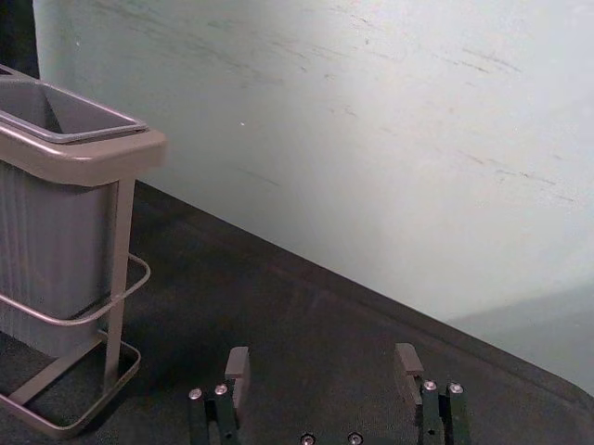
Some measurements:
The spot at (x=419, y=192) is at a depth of 653 mm.
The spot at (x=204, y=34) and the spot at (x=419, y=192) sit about 490 mm from each other.
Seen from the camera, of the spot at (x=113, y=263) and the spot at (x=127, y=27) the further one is the spot at (x=127, y=27).
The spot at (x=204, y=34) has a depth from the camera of 674 mm.
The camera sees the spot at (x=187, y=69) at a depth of 708 mm.
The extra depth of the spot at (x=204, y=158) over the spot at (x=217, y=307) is 449 mm.
